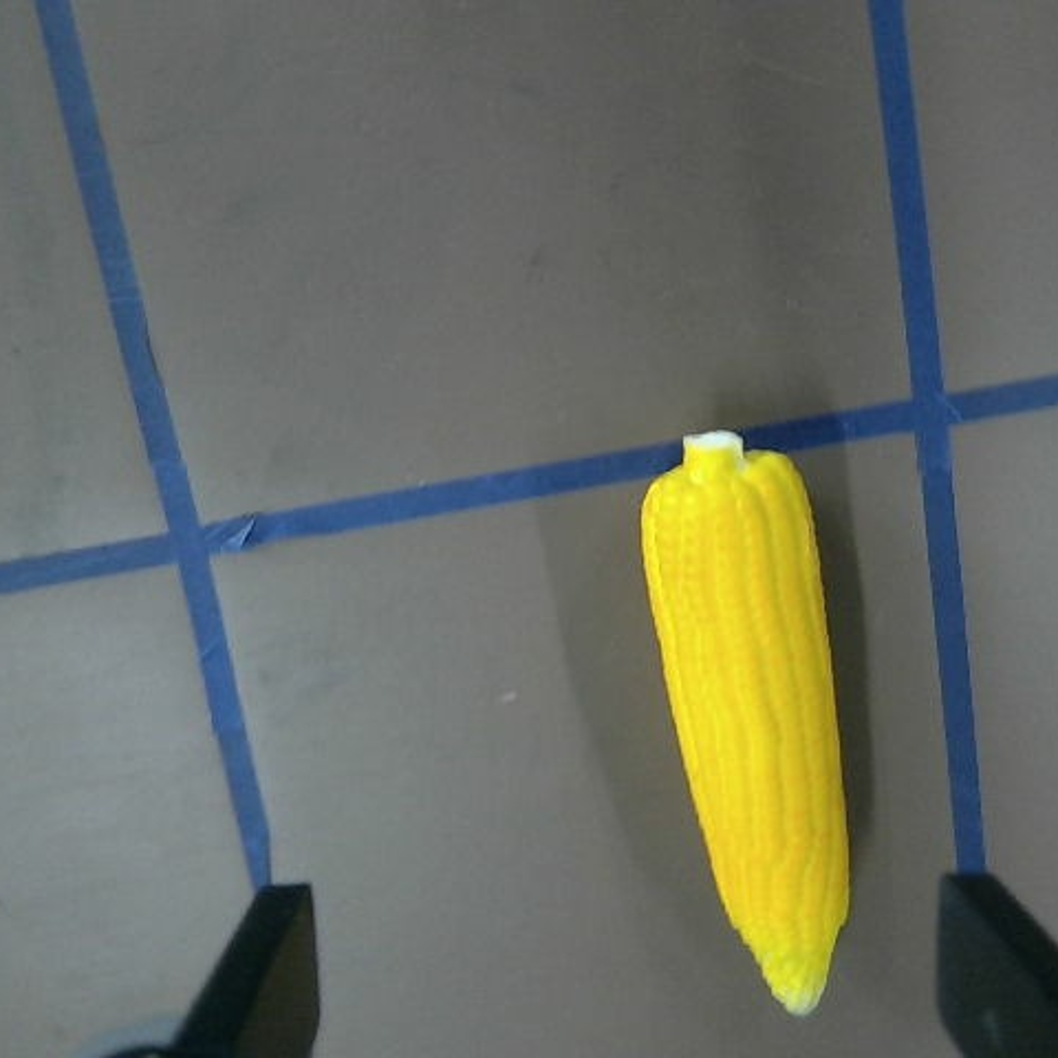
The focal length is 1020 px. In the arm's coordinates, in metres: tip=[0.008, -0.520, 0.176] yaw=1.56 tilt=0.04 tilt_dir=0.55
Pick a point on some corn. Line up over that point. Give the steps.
Corn: at (728, 527)
Spot straight below the gripper: (573, 637)
Gap right in the picture ~ 0.042 m
Gap up in the picture ~ 0.041 m
Picture right, in the arm's axes = (cos(yaw), sin(yaw)) = (cos(1.56), sin(1.56)) = (0.011, 1.000)
Picture up, in the arm's axes = (-sin(yaw), cos(yaw)) = (-1.000, 0.011)
Move = gap right * picture right + gap up * picture up = 0.042 * (0.011, 1.000) + 0.041 * (-1.000, 0.011) = (-0.041, 0.042) m
Target = tip + move = (0.008, -0.520) + (-0.041, 0.042) = (-0.033, -0.478) m
Length of the move = sqrt((-0.041)**2 + 0.042**2) = 0.059 m
Already lined up (within 0.02 m)? 0.059 >= 0.02, so no
